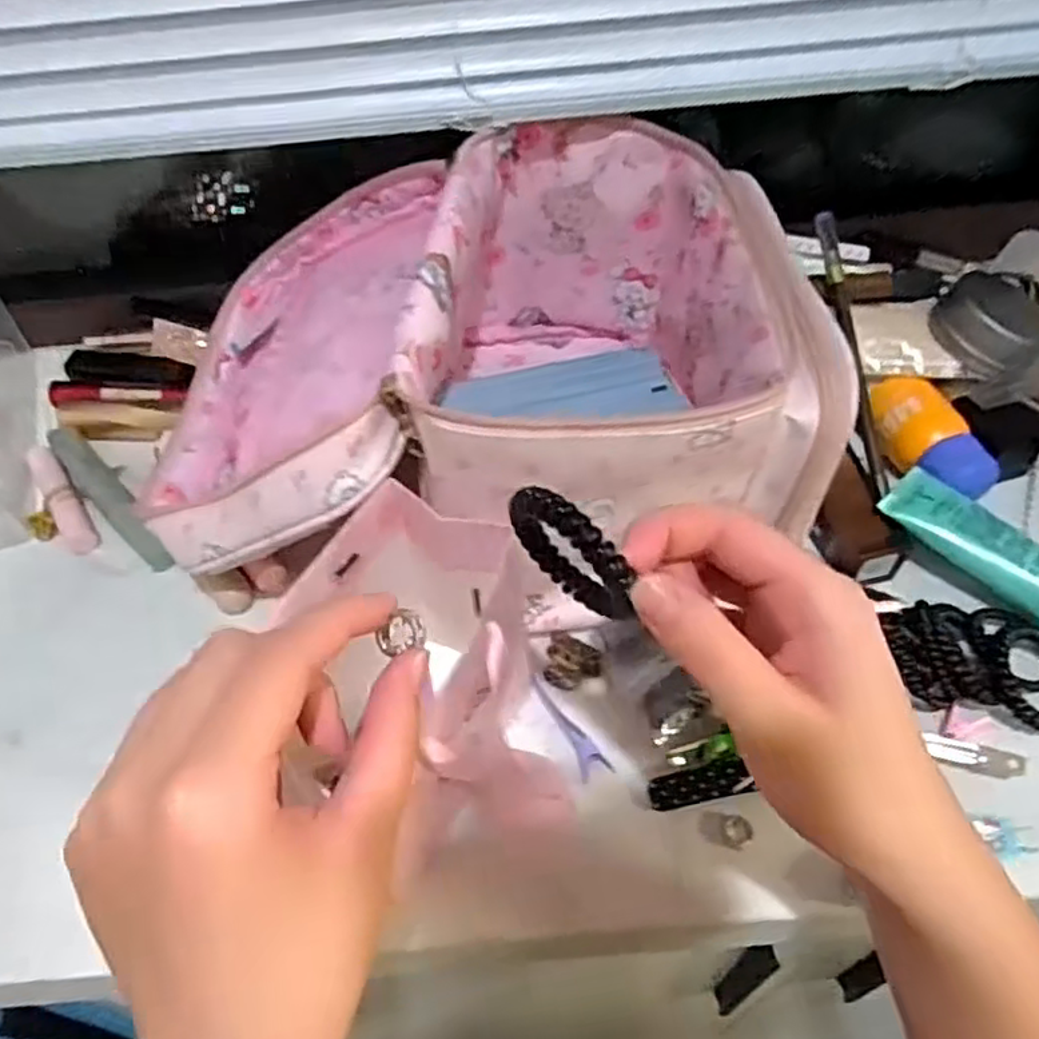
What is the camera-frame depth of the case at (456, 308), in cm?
42.9
